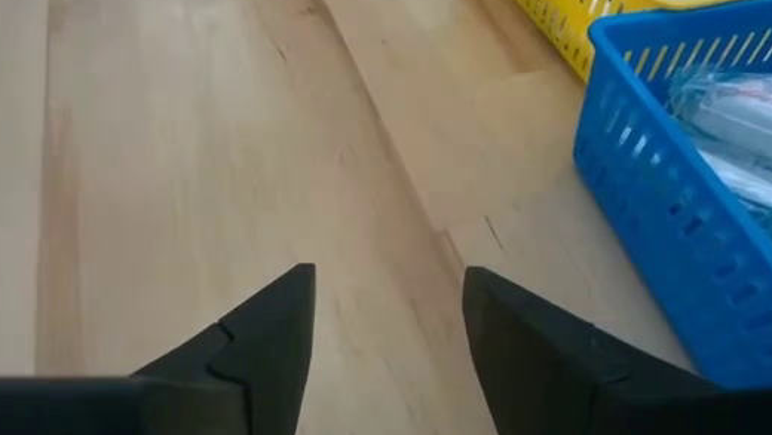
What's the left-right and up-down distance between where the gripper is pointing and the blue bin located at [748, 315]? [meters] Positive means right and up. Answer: [0.089, -0.014]
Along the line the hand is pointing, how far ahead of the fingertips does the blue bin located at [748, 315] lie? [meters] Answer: 0.007
